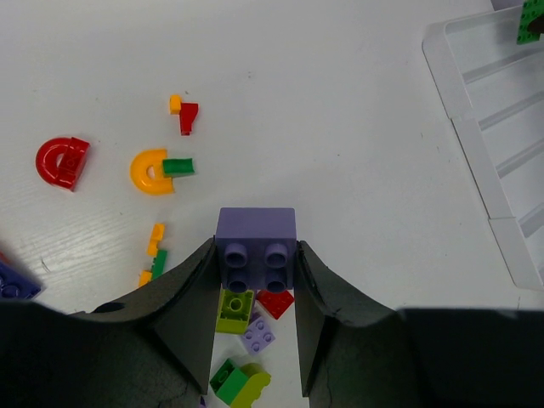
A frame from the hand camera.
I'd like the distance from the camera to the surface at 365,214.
44.7 cm.
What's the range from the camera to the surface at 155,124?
35.7 cm.
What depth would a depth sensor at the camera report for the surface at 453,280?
49.5 cm.
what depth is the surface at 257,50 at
41.2 cm.
